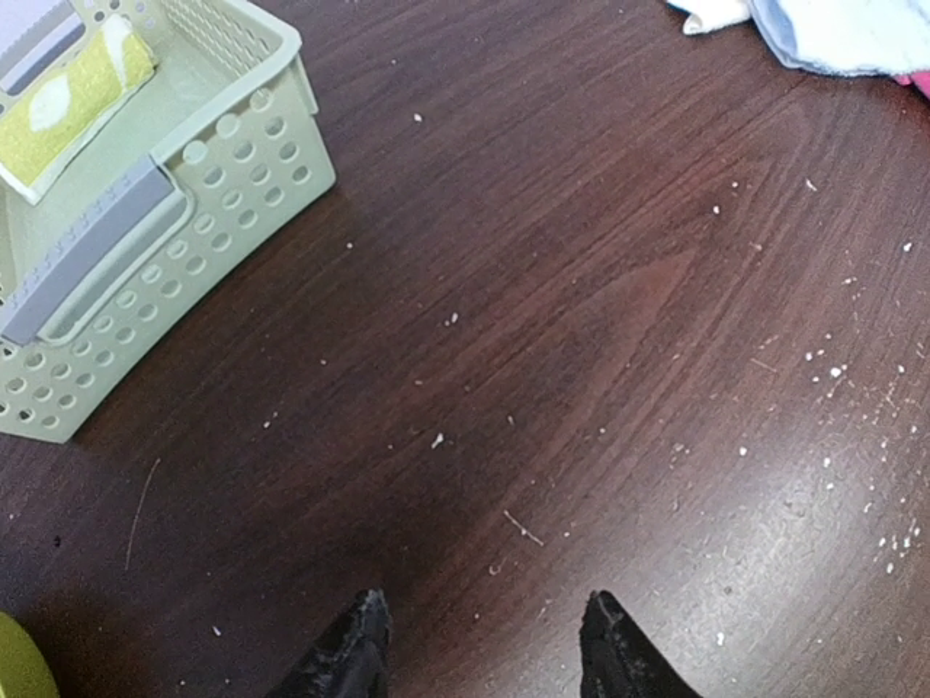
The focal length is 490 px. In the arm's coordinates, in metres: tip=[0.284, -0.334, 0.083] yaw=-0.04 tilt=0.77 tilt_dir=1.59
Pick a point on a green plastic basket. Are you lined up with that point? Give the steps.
Green plastic basket: pixel (211, 159)
Where the gripper would land if lowered straight down: (493, 583)
Gap right in the image ≈ -0.095 m
Gap up in the image ≈ 0.133 m
Image right, in the arm's axes = (cos(yaw), sin(yaw)) = (cos(-0.04), sin(-0.04)) = (0.999, -0.040)
Image up, in the arm's axes = (-sin(yaw), cos(yaw)) = (0.040, 0.999)
Move = gap right × image right + gap up × image up = -0.095 × (0.999, -0.040) + 0.133 × (0.040, 0.999) = (-0.090, 0.137) m
New position = tip + move = (0.284, -0.334) + (-0.090, 0.137) = (0.194, -0.197) m
Distance to move = √((-0.090)² + 0.137²) = 0.164 m
Lined up (within 0.02 m)? 0.164 ≥ 0.02, so no
